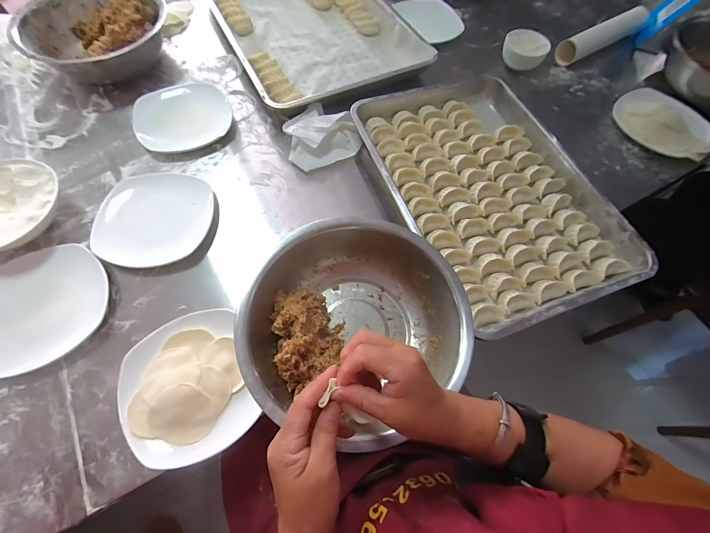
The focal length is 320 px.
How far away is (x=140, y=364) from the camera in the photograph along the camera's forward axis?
1.354 feet

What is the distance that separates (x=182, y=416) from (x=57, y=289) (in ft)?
0.833

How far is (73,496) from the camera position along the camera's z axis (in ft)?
1.199

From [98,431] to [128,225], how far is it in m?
0.291

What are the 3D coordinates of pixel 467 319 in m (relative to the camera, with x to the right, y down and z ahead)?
(0.141, 0.066, 0.398)

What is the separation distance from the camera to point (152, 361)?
41.7 cm

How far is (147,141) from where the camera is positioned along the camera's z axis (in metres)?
0.577

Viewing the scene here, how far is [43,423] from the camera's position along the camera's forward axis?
0.395 m

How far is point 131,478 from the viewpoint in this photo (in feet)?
1.233

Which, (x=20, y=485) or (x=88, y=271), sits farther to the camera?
(x=88, y=271)

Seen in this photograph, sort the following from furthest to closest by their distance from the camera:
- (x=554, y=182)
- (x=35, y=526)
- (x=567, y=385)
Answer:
(x=567, y=385), (x=554, y=182), (x=35, y=526)

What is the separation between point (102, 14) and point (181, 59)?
169 mm

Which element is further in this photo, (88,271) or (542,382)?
(542,382)

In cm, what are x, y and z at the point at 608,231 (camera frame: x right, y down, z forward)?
(40.9, -5.7, 51.2)

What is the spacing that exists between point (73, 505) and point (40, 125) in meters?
0.641

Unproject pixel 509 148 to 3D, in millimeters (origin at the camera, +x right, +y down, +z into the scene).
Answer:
(297, -227, 608)

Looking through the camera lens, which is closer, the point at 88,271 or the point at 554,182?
the point at 88,271

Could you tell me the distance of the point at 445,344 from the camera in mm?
414

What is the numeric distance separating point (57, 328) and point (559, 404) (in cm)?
155.2

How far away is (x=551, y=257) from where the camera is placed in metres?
0.505

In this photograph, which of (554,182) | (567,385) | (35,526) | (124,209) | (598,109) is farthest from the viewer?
(567,385)

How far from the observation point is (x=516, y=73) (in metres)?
0.719

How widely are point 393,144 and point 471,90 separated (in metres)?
0.229
